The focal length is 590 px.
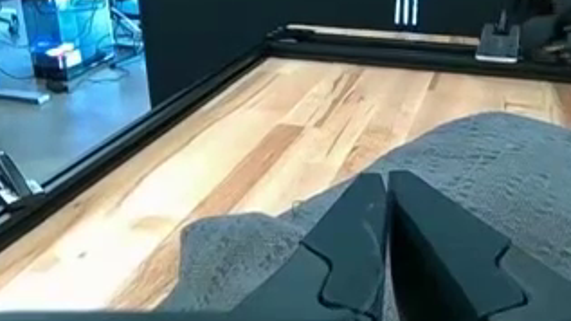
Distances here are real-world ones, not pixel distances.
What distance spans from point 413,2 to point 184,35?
0.671 meters

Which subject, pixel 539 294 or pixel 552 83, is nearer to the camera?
pixel 539 294

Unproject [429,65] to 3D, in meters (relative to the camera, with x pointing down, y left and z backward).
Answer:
(-0.128, -0.197, -0.772)

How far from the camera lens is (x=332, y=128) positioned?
0.605 meters

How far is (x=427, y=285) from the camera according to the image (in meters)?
0.077

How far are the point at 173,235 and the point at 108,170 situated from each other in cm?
12.4

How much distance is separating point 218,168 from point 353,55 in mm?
352

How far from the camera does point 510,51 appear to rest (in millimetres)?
759

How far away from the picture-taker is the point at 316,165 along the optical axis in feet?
1.741

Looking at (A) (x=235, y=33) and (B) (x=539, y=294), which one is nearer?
(B) (x=539, y=294)

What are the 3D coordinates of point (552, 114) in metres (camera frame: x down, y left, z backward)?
(-0.049, -0.291, -0.611)

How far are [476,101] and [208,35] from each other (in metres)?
1.123

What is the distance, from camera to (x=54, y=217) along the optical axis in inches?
18.69

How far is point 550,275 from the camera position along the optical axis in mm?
66

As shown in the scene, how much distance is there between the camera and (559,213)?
306 millimetres

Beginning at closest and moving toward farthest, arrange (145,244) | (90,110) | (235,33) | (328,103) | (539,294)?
(539,294)
(145,244)
(328,103)
(235,33)
(90,110)

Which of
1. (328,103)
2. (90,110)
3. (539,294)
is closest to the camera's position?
(539,294)

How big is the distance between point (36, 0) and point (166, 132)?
3715mm

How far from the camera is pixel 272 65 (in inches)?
31.87

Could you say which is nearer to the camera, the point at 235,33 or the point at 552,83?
the point at 552,83

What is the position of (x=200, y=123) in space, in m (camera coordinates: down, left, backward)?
(-0.040, 0.088, -0.630)

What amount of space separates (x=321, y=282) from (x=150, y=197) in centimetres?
44.5

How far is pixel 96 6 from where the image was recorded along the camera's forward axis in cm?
415.9
